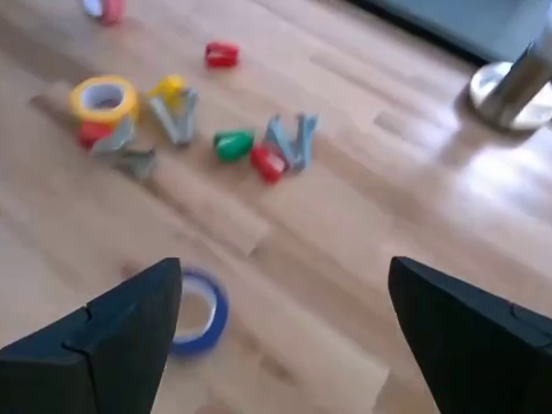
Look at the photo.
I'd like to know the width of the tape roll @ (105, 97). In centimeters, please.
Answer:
Around 6.1 cm
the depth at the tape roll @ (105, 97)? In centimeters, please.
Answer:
Around 38.4 cm
